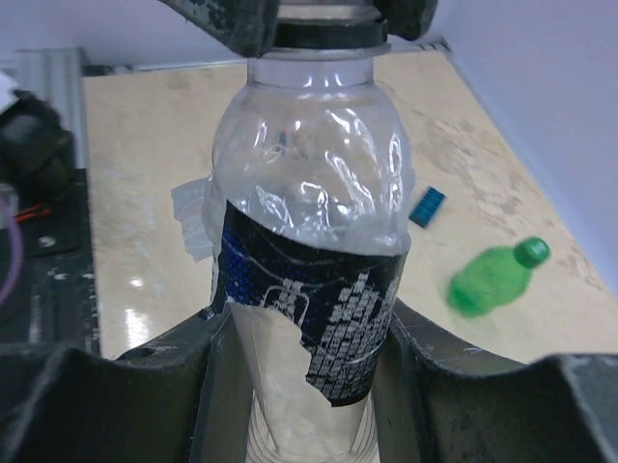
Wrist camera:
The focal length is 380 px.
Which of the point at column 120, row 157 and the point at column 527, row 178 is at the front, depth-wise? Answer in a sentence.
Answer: The point at column 120, row 157 is closer.
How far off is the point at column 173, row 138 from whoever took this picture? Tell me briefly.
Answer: Roughly 58.7 cm from the viewpoint.
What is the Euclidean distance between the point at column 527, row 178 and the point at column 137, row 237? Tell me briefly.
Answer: About 63.9 cm apart.
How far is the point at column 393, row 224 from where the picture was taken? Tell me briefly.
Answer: Close to 8.1 cm.
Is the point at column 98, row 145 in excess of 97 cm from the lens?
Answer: no
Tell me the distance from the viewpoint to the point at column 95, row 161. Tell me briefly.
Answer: 54.5 cm.
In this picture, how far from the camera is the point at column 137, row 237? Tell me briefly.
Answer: 49.7 cm or so.
